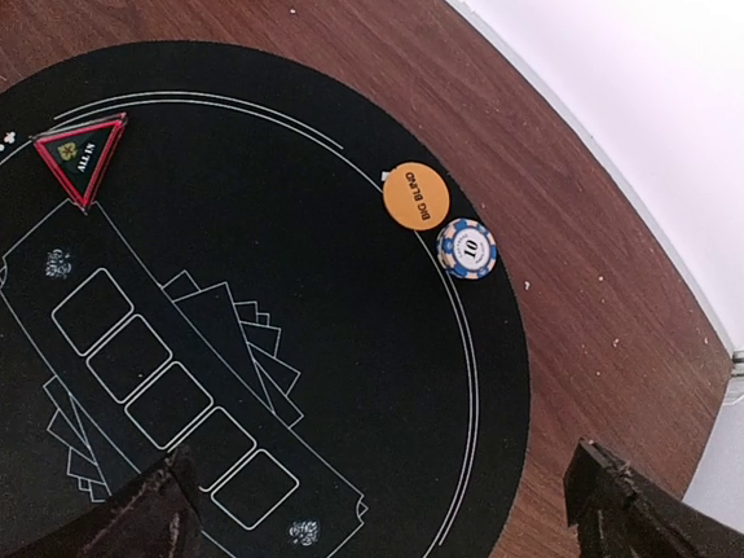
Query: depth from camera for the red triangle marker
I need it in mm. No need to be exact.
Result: 227 mm
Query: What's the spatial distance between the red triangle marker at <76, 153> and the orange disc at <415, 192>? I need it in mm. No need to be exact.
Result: 228 mm
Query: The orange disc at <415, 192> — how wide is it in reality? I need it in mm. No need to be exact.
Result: 49 mm
